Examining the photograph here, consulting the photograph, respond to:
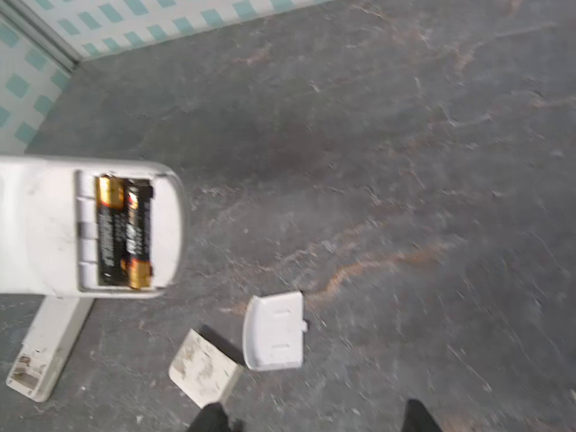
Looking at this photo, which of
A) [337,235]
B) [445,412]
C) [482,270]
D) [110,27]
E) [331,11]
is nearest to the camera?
[445,412]

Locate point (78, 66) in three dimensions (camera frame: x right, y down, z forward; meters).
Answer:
(-0.361, -0.244, 0.705)

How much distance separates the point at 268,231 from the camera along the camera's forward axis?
0.34 metres

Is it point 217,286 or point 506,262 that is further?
point 217,286

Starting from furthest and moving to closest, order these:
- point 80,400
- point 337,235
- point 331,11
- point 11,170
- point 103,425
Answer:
point 331,11 > point 80,400 > point 103,425 > point 337,235 > point 11,170

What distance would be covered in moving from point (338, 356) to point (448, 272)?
0.09m

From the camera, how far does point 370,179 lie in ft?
1.01

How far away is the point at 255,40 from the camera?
0.48 metres

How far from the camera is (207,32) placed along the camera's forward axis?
540 millimetres

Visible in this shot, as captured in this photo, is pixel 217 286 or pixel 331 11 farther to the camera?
pixel 331 11

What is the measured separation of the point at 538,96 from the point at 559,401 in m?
0.19

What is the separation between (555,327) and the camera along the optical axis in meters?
0.21

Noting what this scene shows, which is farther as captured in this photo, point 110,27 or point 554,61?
point 110,27

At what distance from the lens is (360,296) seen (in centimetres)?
27.0

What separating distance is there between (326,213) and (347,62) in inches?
6.16

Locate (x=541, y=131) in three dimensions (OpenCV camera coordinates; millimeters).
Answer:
(174, -54, 256)

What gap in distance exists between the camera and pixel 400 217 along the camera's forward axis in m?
0.28

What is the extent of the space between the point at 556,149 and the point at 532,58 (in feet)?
0.26

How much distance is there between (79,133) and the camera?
59.0 cm

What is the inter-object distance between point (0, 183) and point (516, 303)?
0.856 feet

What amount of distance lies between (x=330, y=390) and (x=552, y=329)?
13.4cm

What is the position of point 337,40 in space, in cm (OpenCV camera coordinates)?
(5.3, -17.2, 40.2)

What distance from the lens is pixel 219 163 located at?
0.41 meters
